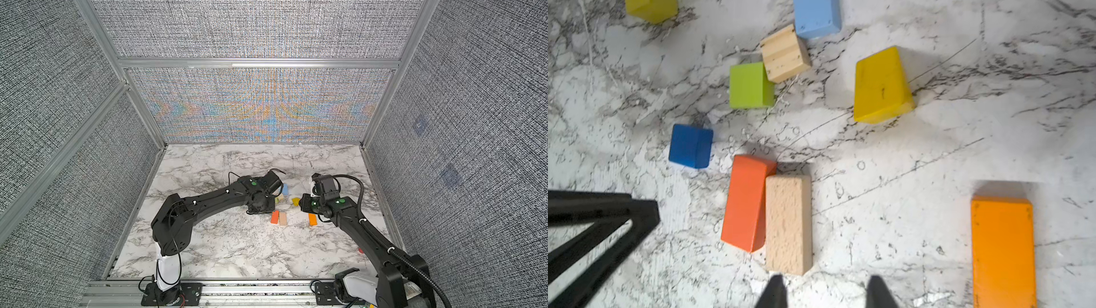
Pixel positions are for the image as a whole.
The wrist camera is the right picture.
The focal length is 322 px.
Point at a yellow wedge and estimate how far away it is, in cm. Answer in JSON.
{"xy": [879, 86], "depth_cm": 18.2}
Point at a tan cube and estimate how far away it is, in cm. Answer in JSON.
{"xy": [785, 52], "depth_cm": 22.6}
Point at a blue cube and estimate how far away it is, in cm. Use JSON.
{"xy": [691, 145], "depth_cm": 25.3}
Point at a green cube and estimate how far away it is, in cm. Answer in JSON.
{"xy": [750, 86], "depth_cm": 23.4}
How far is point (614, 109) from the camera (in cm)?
31.8
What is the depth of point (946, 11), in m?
0.197
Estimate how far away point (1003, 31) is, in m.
0.184
